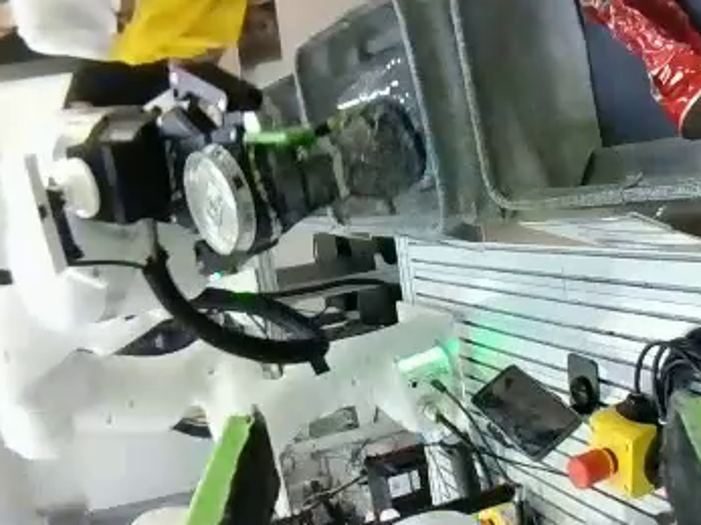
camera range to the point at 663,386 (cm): 66.3
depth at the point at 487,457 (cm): 108.8
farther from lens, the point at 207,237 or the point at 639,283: point at 639,283
